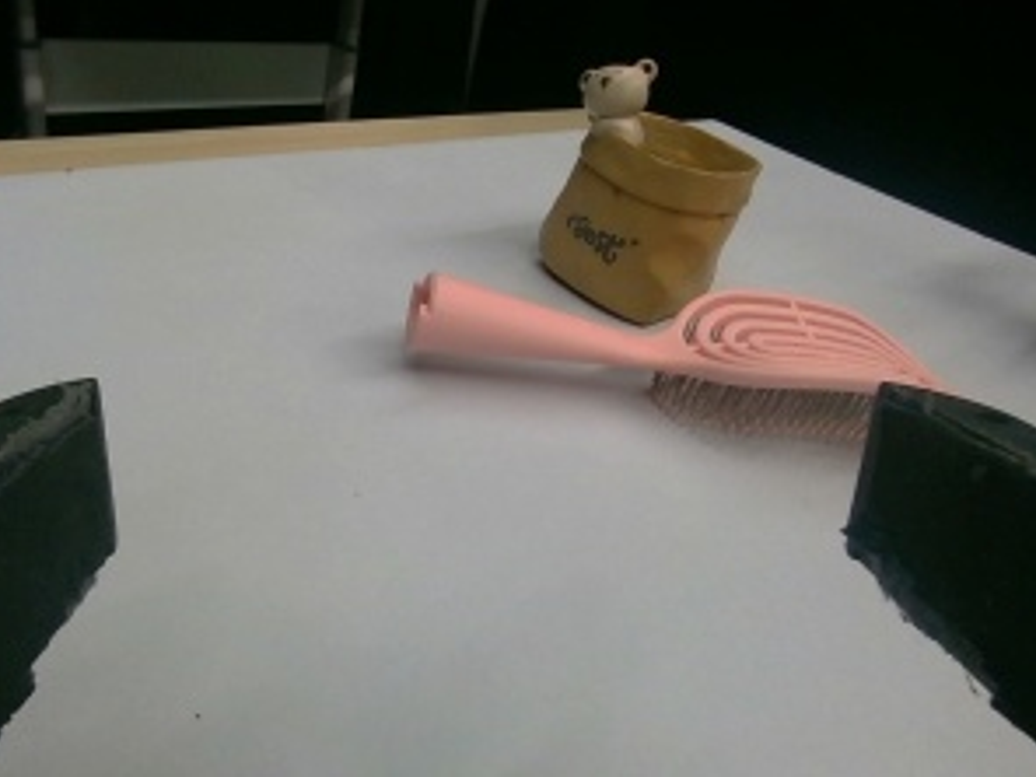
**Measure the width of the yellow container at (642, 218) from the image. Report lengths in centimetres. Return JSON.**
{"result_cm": 7.4}

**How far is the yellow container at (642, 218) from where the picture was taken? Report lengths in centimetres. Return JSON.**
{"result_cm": 33.0}

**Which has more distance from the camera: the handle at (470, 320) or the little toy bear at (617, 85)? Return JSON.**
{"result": "little toy bear"}

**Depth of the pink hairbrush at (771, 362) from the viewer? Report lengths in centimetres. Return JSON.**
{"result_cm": 28.5}

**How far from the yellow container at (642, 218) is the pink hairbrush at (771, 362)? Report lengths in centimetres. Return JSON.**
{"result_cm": 8.5}

